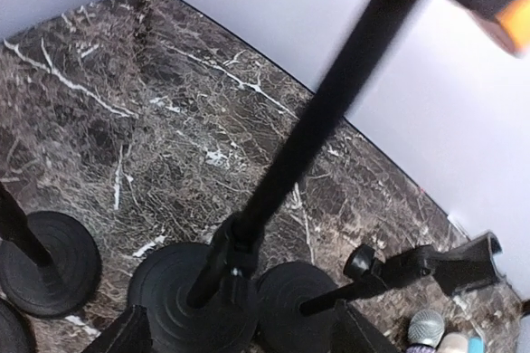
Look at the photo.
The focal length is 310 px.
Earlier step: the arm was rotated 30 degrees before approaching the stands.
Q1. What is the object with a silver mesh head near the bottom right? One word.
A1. Microphone

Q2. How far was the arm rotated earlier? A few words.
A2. 30 degrees

Q3. By how much should the gripper move forward to bring its tips level with the mic stand seen at (x=307, y=137)? [mm]
A3. 19 mm

Q4. does the gripper's pointing line pass within 50 mm of the mic stand seen at (x=307, y=137)
Reply YES or NO.
A4. NO

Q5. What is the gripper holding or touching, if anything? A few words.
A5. Nothing that can be clearly seen

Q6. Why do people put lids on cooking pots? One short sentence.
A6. A lid keeps heat and steam in so food cooks faster.

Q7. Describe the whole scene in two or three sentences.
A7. Several black stands with round bases are on a dark brown marbled surface with white veins. A mesh-headed microphone is near the bottom right, and a pale wall runs along the back. Part of a blurry orange object shows in the top right corner.

